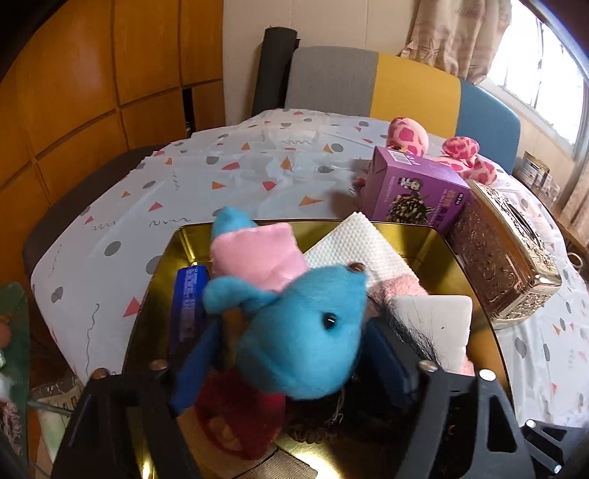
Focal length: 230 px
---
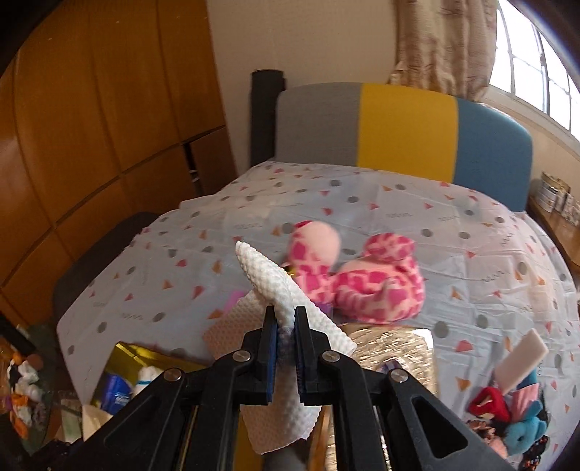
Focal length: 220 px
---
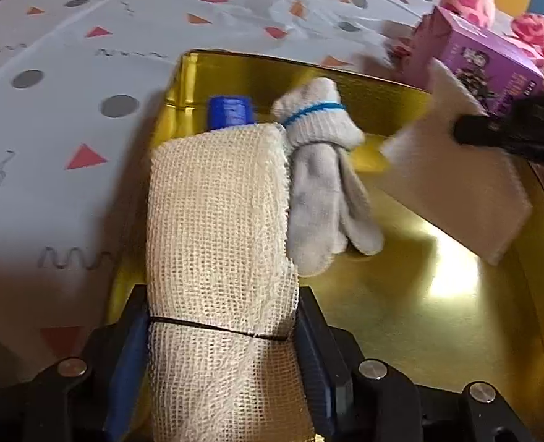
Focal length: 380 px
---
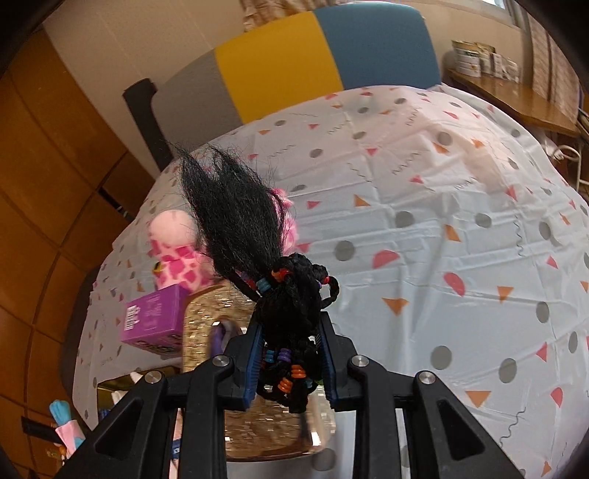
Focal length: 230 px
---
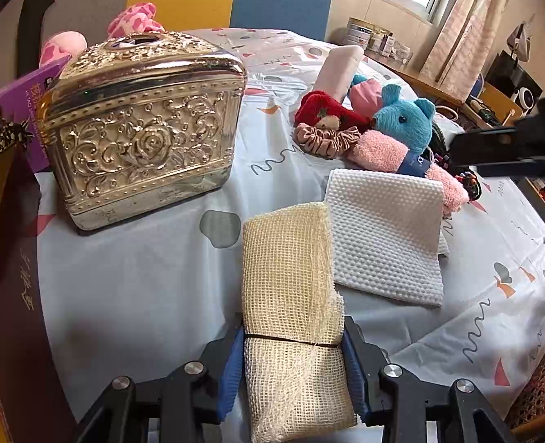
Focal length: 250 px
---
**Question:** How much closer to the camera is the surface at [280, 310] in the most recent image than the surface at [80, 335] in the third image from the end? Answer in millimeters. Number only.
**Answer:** 60

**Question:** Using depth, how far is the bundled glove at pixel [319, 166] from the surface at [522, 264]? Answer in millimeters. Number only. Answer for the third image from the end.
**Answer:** 192

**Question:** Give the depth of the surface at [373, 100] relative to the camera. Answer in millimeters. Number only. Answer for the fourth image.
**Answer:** 463

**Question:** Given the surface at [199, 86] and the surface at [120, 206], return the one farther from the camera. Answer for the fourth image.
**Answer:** surface at [120, 206]

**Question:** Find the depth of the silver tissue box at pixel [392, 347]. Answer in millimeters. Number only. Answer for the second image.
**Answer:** 185

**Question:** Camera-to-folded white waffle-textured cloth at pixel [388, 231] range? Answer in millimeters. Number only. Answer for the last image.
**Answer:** 163

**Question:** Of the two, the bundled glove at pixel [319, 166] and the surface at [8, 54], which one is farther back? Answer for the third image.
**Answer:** surface at [8, 54]

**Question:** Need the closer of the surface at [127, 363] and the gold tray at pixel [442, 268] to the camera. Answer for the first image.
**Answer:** surface at [127, 363]

